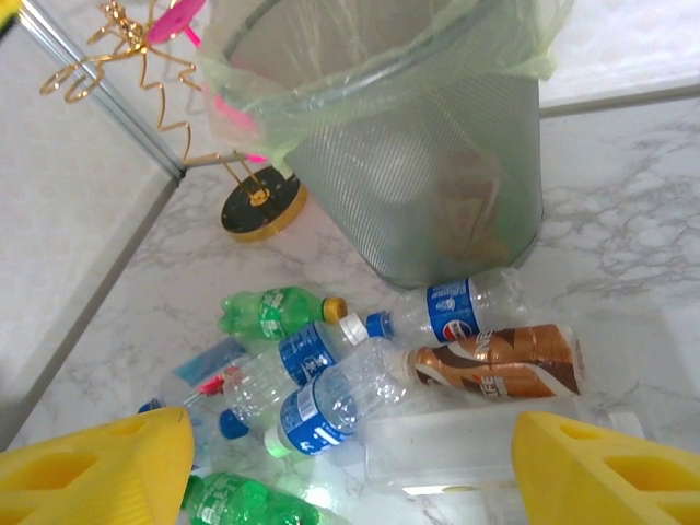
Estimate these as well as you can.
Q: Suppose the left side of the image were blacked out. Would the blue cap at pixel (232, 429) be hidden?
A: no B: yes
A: B
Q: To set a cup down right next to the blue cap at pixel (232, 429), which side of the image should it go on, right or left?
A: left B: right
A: A
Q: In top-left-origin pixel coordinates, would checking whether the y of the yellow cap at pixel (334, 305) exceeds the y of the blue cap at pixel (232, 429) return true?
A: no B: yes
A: A
